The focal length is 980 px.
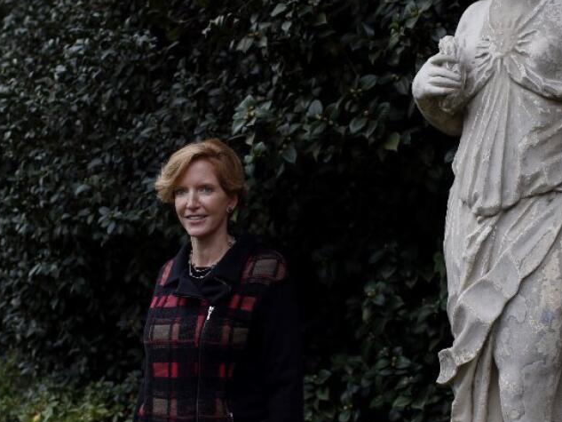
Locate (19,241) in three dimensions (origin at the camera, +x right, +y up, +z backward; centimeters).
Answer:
(-179, -21, -673)

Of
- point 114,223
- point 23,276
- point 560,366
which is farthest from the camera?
point 23,276

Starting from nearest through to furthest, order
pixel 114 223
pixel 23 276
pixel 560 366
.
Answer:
pixel 560 366 → pixel 114 223 → pixel 23 276

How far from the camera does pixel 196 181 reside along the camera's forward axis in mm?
3086

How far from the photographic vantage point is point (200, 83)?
5586mm

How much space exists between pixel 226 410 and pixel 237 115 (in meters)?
1.88

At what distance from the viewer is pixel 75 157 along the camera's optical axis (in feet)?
20.2

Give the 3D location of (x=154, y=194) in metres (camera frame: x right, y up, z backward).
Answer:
(-0.70, 0.09, -5.46)

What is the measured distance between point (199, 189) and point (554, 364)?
3.91 feet

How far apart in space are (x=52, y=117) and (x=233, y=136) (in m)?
2.05

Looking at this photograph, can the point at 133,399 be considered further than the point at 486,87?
Yes

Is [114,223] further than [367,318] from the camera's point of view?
Yes

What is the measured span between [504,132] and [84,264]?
3.90 m

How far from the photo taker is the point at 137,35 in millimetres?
5848

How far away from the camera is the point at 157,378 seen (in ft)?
10.1

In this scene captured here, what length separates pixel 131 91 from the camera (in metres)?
5.99

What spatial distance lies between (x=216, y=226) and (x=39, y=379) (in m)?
4.20

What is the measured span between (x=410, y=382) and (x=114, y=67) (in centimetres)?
282

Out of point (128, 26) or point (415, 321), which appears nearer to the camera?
point (415, 321)

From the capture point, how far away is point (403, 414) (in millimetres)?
4385

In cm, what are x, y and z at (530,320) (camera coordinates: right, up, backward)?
(67, -29, -262)

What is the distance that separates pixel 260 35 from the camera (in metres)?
4.59

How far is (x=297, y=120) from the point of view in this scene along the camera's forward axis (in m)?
4.52
